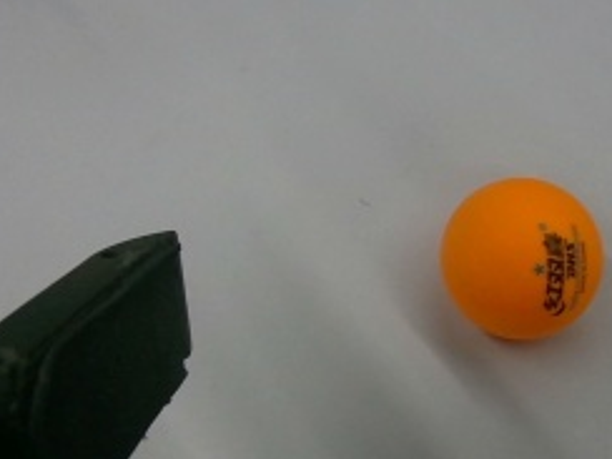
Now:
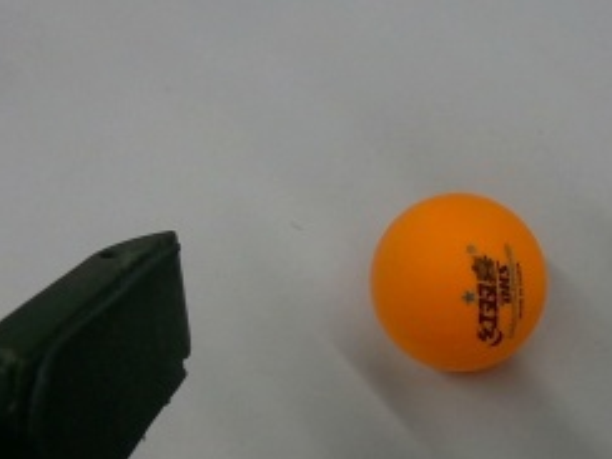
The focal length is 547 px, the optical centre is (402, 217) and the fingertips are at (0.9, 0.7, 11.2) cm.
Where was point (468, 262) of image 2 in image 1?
[540, 238]
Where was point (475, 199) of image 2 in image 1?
[542, 184]
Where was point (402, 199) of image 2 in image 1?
[468, 183]
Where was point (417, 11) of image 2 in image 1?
[478, 8]
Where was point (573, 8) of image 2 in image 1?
out of view
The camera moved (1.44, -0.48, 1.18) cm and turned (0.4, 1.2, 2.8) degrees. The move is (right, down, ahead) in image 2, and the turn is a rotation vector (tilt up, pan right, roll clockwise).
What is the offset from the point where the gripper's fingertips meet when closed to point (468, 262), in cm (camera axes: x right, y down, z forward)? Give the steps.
In image 1: (540, 238)
Lens distortion: small
Corrected for the turn = (540, 238) rotated by (-0.4, -1.2, -2.8) degrees = (529, 235)
Parallax in x = 529 - 468 = 61 px
Pixels from centre = 529 - 402 = 127 px
Depth = (focal length × move right - pixels from centre × move ahead) / parallax = (547 × 1.44 - 127 × 1.18) / 61 = (787.68 - 149.86) / 61 = 637.82 / 61 = 10.5 cm
Right of the camera = (x - centre x) × depth / focal length = (468 - 402) × 10.5 / 547 = 1.3 cm
Down from the camera = (y - centre y) × depth / focal length = (262 - 217) × 10.5 / 547 = 0.9 cm
Offset = (right, down, depth) - fingertips = (1.3, 0.9, 10.5) - (0.9, 0.7, 11.2) = (0.4, 0.2, -0.7) cm
Between the fingers? yes
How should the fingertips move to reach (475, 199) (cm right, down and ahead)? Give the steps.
In image 1: (542, 184)
Lens distortion: small
Corrected for the turn = (542, 184) rotated by (-0.4, -1.2, -2.8) degrees = (528, 182)
Parallax in x = 528 - 475 = 53 px
Pixels from centre = 528 - 402 = 126 px
Depth = (focal length × move right - pixels from centre × move ahead) / parallax = (547 × 1.44 - 126 × 1.18) / 53 = (787.68 - 148.68) / 53 = 639 / 53 = 12.1 cm
Right of the camera = (x - centre x) × depth / focal length = (475 - 402) × 12.1 / 547 = 1.6 cm
Down from the camera = (y - centre y) × depth / focal length = (199 - 217) × 12.1 / 547 = -0.4 cm
Offset = (right, down, depth) - fingertips = (1.6, -0.4, 12.1) - (0.9, 0.7, 11.2) = (0.7, -1.1, 0.9) cm
Between the fingers? maybe
